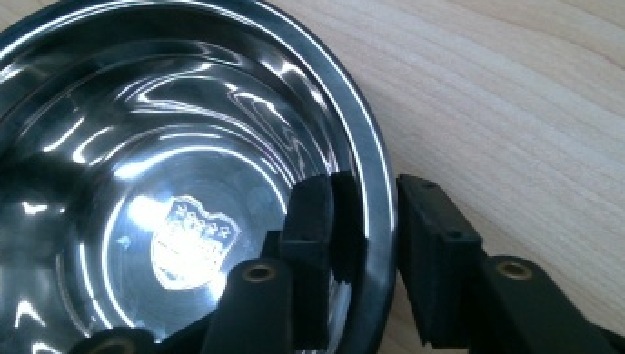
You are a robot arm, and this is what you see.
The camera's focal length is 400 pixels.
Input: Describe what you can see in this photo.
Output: A shiny metal bowl with a crest-like mark on its bottom fills the left side of the view. Two black gripper fingers are on either side of its rim, one inside and one outside. Behind it is a pale wood-grain surface.
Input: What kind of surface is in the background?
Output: A light wood-grain surface
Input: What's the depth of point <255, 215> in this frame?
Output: 0.129 m.
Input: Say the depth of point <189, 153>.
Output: 0.139 m.
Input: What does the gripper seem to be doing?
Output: It seems to be grasping the metal bowl by its rim, either to pick it up or to put it down.
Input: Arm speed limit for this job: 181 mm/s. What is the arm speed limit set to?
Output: 181 mm/s
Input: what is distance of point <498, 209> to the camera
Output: 0.129 m.
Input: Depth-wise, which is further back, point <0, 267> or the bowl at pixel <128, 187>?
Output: The bowl at pixel <128, 187>.
